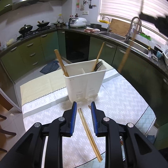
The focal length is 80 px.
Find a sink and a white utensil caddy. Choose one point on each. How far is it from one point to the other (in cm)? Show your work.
Sink: at (136, 45), depth ≈ 86.9 cm
White utensil caddy: at (84, 83), depth ≈ 26.6 cm
Gap across the image ≈ 95.4 cm
Depth gap = 86.9 − 26.6 = 60.3 cm
Distance = √(gap across the image² + depth gap²) = √(95.4² + 60.3²) = 112.9 cm
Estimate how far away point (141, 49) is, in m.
0.798
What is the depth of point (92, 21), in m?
1.270
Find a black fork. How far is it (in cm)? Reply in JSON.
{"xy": [99, 65], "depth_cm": 28.6}
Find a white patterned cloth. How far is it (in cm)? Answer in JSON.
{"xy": [116, 103], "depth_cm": 34.8}
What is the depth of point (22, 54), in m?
1.097
